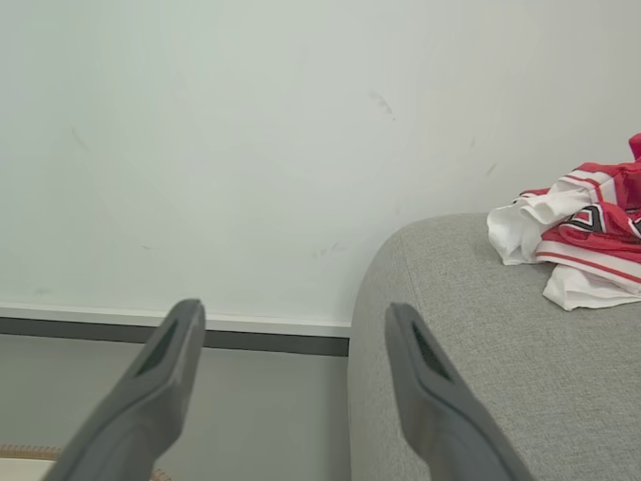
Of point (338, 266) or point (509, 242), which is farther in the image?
point (338, 266)

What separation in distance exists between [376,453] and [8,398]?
2.125ft

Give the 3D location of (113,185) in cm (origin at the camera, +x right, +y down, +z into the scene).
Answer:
(-31.5, -8.4, 68.5)

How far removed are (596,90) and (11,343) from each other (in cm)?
101.5

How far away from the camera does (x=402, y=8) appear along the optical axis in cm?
57.6

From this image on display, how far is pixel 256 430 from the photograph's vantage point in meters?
0.653

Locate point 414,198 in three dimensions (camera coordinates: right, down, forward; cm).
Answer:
(13.6, -6.1, 68.2)

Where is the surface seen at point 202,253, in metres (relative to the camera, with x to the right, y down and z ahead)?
(-0.193, 0.021, 0.731)

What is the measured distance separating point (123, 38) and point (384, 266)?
0.444 meters

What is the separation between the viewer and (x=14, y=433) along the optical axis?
24.34 inches

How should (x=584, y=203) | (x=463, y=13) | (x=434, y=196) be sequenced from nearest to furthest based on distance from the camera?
(x=584, y=203) → (x=463, y=13) → (x=434, y=196)

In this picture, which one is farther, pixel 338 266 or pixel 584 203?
pixel 338 266

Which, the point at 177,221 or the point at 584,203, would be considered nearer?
the point at 584,203

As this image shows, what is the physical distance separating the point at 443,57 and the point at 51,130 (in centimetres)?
54.9

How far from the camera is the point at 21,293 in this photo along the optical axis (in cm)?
77.5

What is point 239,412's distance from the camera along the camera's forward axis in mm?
684

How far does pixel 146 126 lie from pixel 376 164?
32.8 cm

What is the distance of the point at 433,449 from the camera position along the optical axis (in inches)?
3.03

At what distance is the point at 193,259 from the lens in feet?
2.415

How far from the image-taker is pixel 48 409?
66.3 cm

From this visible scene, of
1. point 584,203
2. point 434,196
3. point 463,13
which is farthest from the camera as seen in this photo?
point 434,196

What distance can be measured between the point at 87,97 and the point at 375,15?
399 mm

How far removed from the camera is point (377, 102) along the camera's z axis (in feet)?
2.050
